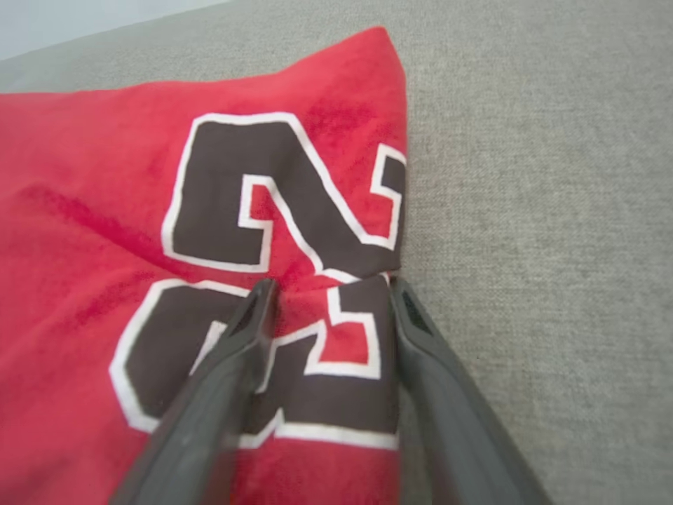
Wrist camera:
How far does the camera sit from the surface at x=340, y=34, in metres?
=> Around 0.197 metres.
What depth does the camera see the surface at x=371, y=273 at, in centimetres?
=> About 9.6 centimetres.
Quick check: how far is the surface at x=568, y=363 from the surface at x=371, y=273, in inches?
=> About 2.1 inches.
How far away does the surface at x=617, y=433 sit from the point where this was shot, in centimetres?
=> 7.1 centimetres, roughly.
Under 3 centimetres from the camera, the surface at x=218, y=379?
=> No.
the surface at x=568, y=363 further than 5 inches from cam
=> No.
